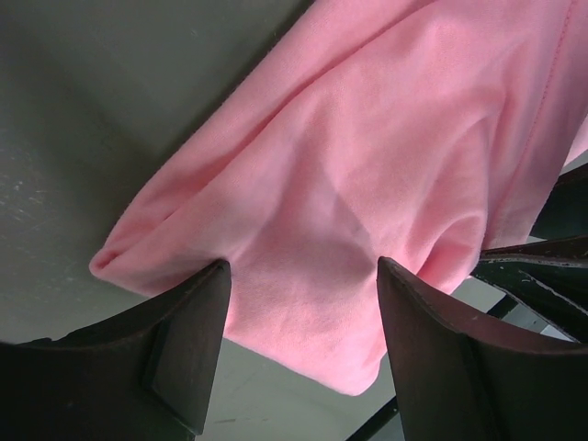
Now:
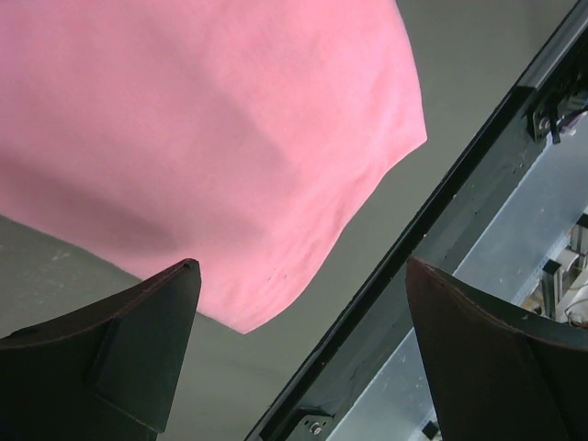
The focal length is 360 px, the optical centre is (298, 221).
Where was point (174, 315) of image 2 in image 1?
on the gripper
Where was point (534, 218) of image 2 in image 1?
out of view
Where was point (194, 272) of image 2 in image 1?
on the gripper
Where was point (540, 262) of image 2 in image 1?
out of view
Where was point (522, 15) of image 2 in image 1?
out of view
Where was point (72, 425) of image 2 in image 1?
on the gripper
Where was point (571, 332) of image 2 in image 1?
on the gripper
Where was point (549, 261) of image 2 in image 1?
out of view
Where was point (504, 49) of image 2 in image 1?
out of view
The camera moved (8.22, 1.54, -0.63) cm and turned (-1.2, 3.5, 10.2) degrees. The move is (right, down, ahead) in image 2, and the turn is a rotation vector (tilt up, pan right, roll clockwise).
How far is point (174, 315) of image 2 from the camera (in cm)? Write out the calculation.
In image 1: it moves with the camera, so can't triangulate
Depth ~ 11.9 cm
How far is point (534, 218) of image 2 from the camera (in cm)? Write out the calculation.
In image 1: out of view, so can't triangulate
Depth ~ 57.1 cm
